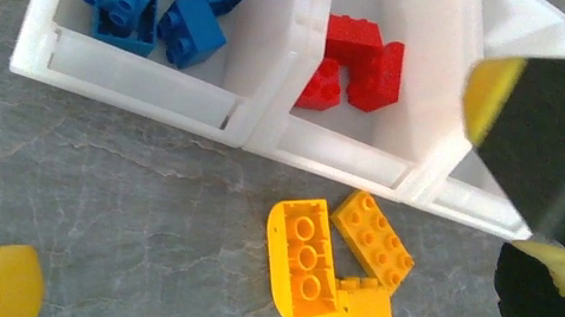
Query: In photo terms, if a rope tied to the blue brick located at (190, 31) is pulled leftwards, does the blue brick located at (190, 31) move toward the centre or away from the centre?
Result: away from the centre
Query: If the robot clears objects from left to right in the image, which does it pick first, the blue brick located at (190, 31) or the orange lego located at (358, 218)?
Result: the blue brick
